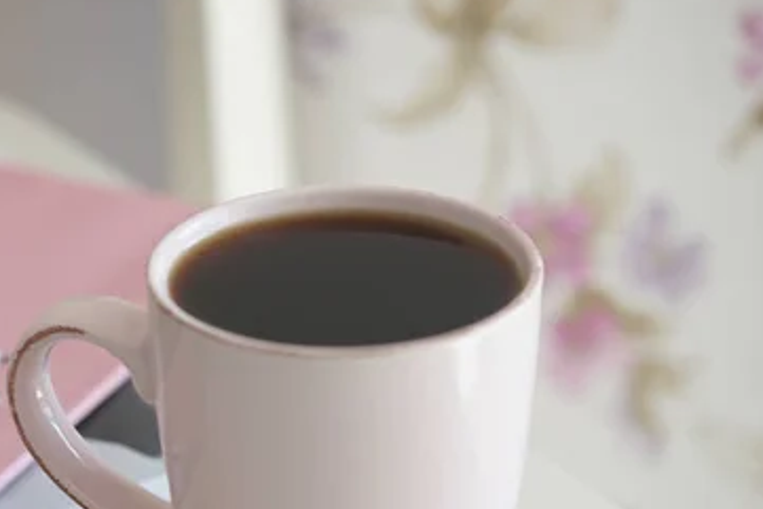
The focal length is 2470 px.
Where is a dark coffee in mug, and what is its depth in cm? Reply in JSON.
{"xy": [343, 279], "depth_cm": 55.3}
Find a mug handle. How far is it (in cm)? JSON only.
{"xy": [70, 444], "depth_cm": 57.8}
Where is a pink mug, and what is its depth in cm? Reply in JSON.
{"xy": [313, 467], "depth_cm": 52.1}
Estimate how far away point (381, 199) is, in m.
0.57
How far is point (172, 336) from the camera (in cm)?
53.2
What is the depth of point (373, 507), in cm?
52.4
